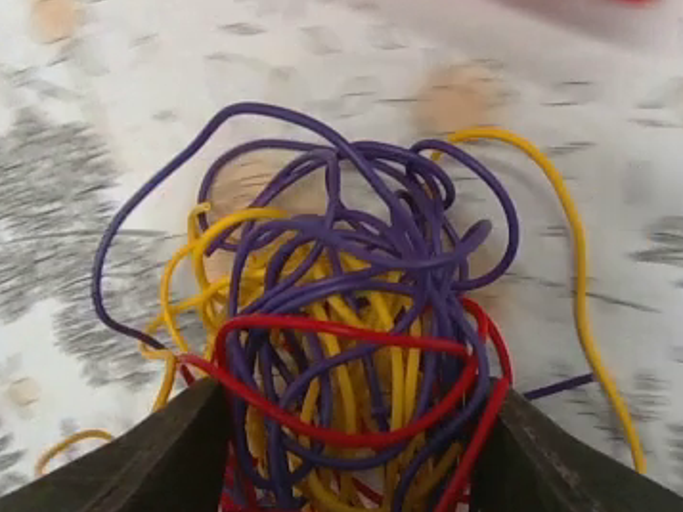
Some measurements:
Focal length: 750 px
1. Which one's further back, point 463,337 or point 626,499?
That would be point 463,337.
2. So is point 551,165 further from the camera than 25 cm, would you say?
No.
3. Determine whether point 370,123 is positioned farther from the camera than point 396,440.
Yes.
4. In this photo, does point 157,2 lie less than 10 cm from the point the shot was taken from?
No.
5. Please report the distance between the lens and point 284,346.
14.5 cm.
